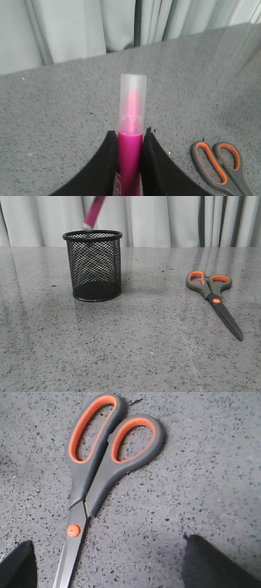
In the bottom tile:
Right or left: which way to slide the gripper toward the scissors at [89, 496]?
left
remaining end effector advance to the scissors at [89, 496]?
12.9 cm
